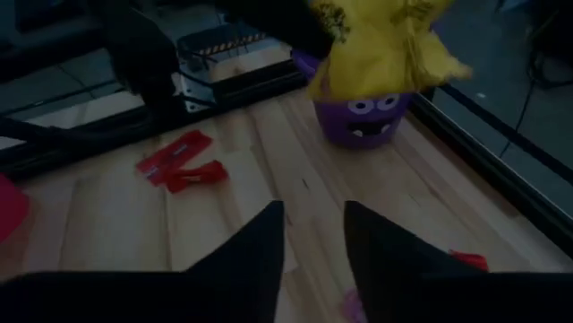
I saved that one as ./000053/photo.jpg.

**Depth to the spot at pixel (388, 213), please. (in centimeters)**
34.4 cm

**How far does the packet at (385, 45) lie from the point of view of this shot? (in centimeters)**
13.3 cm

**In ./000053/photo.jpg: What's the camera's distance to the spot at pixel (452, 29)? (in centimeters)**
228.3 cm

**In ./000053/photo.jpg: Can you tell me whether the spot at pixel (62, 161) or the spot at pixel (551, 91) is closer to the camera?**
the spot at pixel (62, 161)

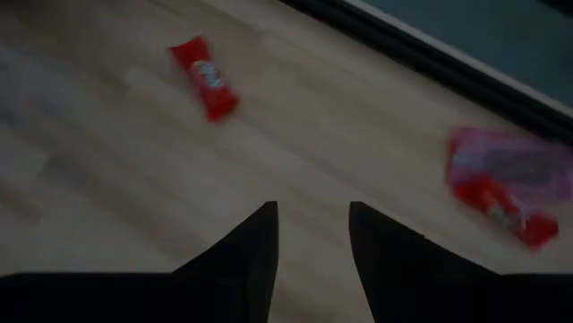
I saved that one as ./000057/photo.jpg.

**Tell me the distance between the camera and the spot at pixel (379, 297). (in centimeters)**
8.0 cm

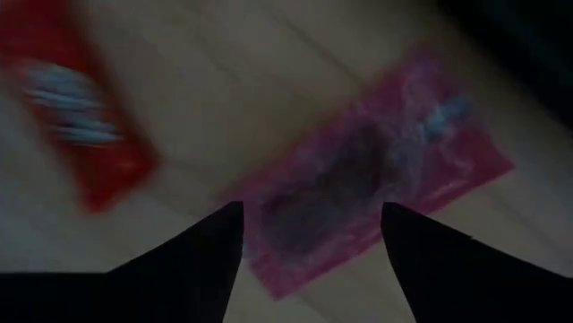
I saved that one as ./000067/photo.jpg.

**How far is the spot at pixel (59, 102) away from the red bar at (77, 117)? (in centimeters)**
0.8 cm

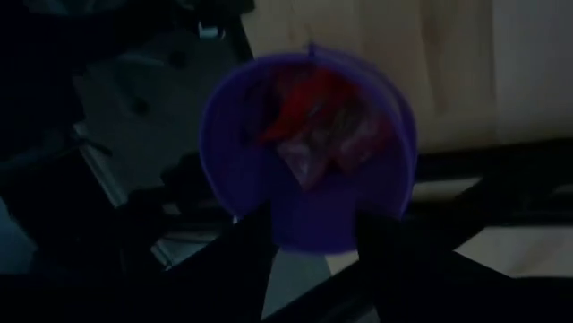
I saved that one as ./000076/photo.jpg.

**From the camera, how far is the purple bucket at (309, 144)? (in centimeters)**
26.1 cm

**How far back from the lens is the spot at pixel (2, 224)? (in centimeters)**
144.5 cm

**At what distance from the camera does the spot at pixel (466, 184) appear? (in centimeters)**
24.7 cm

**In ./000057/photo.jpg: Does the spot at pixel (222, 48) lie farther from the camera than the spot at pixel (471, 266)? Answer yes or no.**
yes

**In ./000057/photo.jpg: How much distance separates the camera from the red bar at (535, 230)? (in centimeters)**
25.3 cm

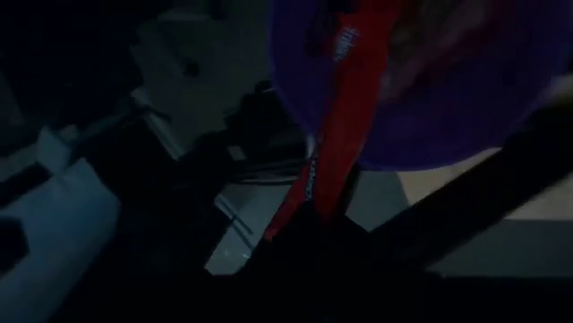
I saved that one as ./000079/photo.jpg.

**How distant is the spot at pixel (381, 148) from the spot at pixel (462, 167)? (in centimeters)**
14.4 cm

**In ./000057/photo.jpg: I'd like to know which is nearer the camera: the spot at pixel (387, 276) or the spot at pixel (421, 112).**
the spot at pixel (387, 276)

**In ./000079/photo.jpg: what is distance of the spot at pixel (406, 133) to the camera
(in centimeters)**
19.3 cm

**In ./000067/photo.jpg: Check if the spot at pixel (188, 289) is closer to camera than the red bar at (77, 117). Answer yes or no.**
yes

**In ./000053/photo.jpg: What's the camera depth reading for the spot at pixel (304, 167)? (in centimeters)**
40.7 cm

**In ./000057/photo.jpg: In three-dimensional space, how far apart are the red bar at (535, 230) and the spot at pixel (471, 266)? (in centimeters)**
26.4 cm

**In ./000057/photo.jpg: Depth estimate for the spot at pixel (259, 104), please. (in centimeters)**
28.7 cm

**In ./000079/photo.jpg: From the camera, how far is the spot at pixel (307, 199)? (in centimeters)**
10.6 cm

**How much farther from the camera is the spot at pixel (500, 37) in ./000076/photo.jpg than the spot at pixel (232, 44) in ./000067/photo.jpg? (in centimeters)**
9.6 cm

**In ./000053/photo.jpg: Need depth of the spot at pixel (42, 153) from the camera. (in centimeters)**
47.0 cm

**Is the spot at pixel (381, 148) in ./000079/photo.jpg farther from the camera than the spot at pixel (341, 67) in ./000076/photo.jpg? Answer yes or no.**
yes

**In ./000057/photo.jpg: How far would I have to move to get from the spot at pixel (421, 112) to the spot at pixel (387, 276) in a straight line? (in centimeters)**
24.7 cm

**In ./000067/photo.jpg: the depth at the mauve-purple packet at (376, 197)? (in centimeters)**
12.6 cm

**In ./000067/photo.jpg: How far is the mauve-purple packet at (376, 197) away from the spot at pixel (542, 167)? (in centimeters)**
6.5 cm

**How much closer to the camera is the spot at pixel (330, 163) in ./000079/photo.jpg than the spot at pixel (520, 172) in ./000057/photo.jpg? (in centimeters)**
16.0 cm

